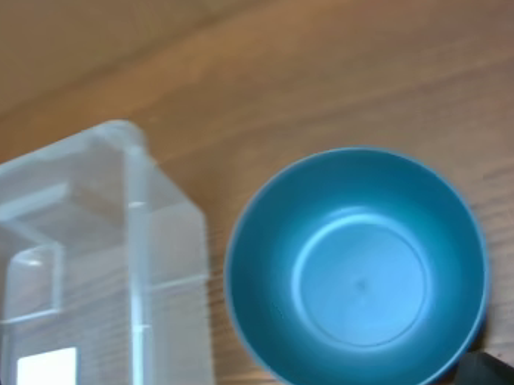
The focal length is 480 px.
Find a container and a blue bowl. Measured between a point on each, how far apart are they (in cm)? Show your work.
Container: pixel (40, 270), depth ≈ 51.7 cm
Blue bowl: pixel (359, 258), depth ≈ 36.7 cm
Difference across the image ≈ 30.2 cm
Depth difference = 51.7 − 36.7 = 15.0 cm
Total distance = √(difference across the image² + depth difference²) = √(30.2² + 15.0²) = 33.7 cm
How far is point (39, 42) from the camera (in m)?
0.550
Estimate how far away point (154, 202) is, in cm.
35.5
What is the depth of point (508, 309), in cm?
31.7
